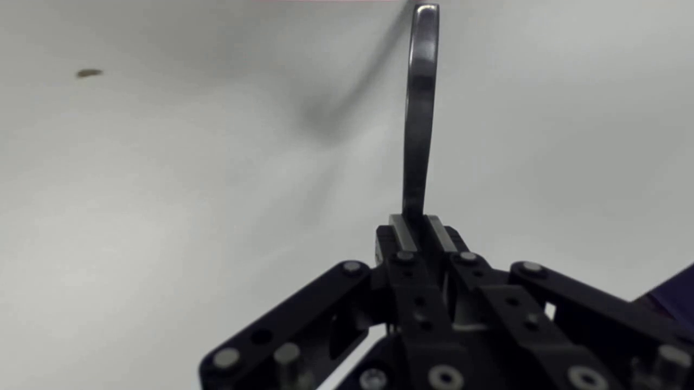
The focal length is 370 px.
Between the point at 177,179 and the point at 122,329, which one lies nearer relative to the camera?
the point at 177,179

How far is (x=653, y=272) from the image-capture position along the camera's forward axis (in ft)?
1.793

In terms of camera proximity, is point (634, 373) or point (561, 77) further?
point (561, 77)

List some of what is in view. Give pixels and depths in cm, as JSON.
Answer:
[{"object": "utensil", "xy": [421, 109], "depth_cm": 15.0}]

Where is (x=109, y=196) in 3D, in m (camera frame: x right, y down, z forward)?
(-0.096, 0.001, 0.154)

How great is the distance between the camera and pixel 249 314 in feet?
0.819

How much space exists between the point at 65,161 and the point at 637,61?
292mm

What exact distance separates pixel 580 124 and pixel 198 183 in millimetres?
230

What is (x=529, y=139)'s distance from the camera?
227 mm

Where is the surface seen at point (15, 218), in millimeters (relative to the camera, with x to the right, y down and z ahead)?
(-128, 9, 146)

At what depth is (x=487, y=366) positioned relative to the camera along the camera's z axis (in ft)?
0.269

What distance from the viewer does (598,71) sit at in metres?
0.209

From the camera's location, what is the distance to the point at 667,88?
243 millimetres

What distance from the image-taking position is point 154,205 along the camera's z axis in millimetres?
165

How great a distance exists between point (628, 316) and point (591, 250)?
0.349 meters

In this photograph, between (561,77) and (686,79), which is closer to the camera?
(561,77)

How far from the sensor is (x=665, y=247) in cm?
48.0

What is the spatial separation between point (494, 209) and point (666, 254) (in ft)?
1.351
